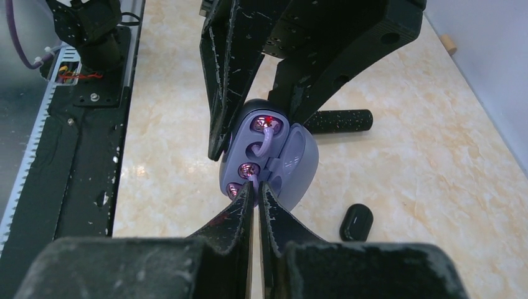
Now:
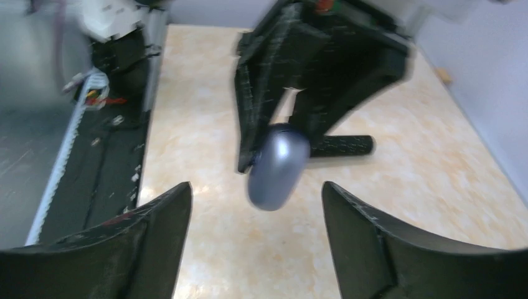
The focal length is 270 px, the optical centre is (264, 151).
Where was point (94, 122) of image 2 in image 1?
[66, 101]
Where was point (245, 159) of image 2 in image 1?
[215, 144]
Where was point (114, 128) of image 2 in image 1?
[90, 107]
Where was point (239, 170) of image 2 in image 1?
[209, 157]
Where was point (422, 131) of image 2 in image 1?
[423, 104]
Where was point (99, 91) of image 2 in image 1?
[73, 66]
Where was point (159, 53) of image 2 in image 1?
[137, 23]
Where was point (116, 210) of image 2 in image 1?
[96, 194]
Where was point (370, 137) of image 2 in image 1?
[367, 111]
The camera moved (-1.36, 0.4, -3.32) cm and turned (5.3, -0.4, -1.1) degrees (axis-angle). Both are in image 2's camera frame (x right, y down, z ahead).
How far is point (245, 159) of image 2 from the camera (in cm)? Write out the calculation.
In image 1: (215, 144)
Lens distortion: small
Without the rotation = (215, 144) rotated by (-5.3, 0.4, 1.1) degrees = (217, 168)
Parallax in x = 217 − 245 = -28 px
Pixels from centre = 217 − 264 = -47 px
Depth = (focal length × move right − pixels from centre × move ahead) / parallax = (270 × (-1.36) − (-47) × (-3.32)) / (-28) = (-367.2 − 156.04) / (-28) = -523.24 / (-28) = 18.7 cm
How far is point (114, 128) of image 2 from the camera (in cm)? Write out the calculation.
In image 1: (90, 107)
Lens distortion: small
Without the rotation = (90, 107) rotated by (-5.3, 0.4, 1.1) degrees = (95, 129)
Parallax in x = 95 − 114 = -19 px
Pixels from centre = 95 − 264 = -169 px
Depth = (focal length × move right − pixels from centre × move ahead) / parallax = (270 × (-1.36) − (-169) × (-3.32)) / (-19) = (-367.2 − 561.08) / (-19) = -928.28 / (-19) = 48.9 cm
